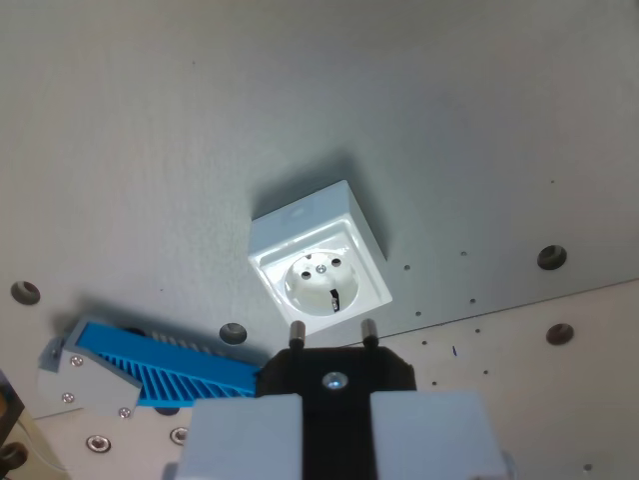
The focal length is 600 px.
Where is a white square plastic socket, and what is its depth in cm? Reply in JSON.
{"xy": [316, 255], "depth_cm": 33.3}
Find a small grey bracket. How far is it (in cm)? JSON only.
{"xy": [101, 389], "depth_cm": 37.8}
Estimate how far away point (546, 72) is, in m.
0.320
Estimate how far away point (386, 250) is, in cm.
37.2
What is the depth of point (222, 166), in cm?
34.5
